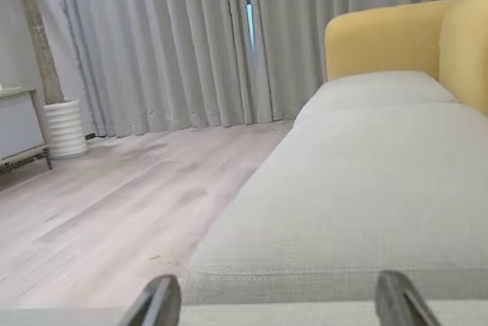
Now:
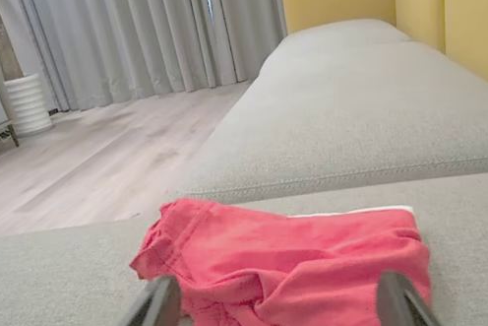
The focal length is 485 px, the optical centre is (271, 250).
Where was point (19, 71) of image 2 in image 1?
[60, 96]
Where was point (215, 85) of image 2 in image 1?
[251, 122]
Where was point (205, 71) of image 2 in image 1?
[242, 108]
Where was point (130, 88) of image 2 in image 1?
[167, 119]
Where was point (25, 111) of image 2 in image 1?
[61, 135]
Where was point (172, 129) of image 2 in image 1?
[203, 166]
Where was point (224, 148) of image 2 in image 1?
[247, 220]
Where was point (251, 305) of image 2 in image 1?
out of view
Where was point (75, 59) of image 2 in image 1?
[116, 87]
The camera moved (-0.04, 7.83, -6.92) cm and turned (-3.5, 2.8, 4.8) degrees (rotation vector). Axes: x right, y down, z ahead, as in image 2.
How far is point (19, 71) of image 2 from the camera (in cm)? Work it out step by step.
In image 1: (60, 96)
Lens distortion: small
With the camera's turn undone = (60, 96) rotated by (3.5, -2.8, -4.8) degrees = (12, 79)
Shift in y = 79 - 71 = 8 px, too small to triangulate
Depth by eye ≈ 315.4 cm
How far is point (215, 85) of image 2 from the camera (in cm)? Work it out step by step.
In image 1: (251, 122)
Lens distortion: small
With the camera's turn undone = (251, 122) rotated by (3.5, -2.8, -4.8) degrees = (214, 92)
Shift in y = 92 - 85 = 7 px, too small to triangulate
Depth by eye ≈ 365.9 cm
